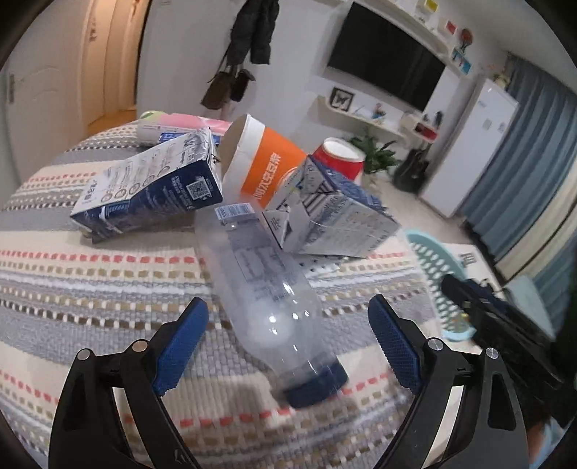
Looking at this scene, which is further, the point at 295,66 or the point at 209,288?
the point at 295,66

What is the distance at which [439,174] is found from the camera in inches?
77.19

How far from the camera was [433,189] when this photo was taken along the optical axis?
2.09 metres

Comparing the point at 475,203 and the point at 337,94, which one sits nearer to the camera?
the point at 337,94

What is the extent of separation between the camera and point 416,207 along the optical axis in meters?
2.10

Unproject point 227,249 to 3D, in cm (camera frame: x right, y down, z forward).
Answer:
(-3.9, 0.9, 13.9)

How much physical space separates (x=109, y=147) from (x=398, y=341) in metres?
0.38

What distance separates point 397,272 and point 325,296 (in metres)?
0.11

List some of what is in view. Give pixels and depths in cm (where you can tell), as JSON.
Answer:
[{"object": "clear plastic bottle", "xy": [267, 290]}, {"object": "orange-and-white paper cup", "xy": [267, 163], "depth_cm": 17.4}, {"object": "red paper cup", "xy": [338, 157], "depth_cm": 22.3}, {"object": "pink-and-white bottle", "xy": [169, 124], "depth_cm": 22.7}]

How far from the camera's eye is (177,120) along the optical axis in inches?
9.07

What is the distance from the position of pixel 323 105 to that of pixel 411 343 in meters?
1.85

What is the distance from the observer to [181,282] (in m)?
0.15

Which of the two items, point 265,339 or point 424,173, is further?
point 424,173

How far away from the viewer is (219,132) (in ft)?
0.81

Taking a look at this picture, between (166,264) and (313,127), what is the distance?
5.919 ft

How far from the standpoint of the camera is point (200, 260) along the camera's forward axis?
6.79 inches

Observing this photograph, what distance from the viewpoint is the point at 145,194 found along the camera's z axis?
0.13 metres

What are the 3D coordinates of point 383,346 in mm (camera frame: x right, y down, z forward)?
(44, 51, 86)
